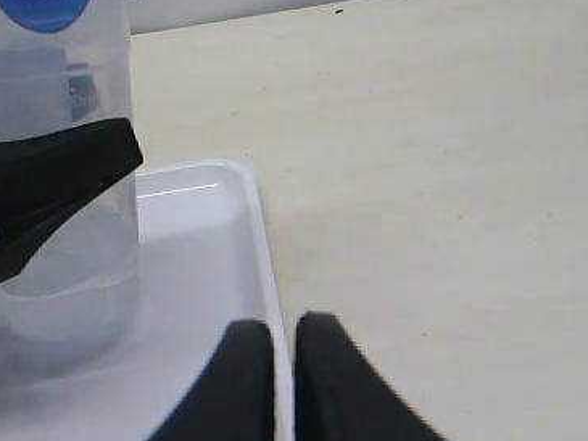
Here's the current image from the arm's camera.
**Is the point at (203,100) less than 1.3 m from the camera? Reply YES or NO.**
YES

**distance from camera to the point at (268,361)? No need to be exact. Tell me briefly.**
Maybe 0.10 m.

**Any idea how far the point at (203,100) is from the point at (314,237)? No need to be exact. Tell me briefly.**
Close to 0.19 m.

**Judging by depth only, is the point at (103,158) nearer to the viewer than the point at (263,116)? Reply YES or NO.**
YES

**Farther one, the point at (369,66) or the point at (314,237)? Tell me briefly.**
The farther one is the point at (369,66).

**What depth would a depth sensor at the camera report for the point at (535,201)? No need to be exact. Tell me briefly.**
Roughly 0.43 m from the viewpoint.

